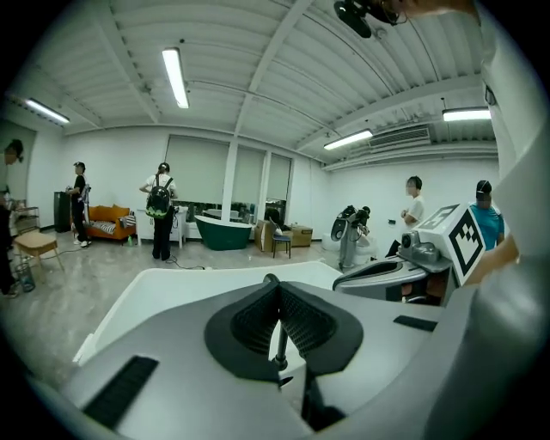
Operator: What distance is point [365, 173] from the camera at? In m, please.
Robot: 2.96m.
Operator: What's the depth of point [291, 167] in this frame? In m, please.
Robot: 3.60m.
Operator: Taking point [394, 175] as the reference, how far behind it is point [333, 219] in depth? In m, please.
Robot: 1.65m.
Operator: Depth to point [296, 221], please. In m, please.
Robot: 3.81m.
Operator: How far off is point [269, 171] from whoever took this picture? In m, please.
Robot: 3.43m.
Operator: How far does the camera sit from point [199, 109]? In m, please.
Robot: 1.87m.
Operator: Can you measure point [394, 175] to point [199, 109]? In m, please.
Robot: 4.38m.
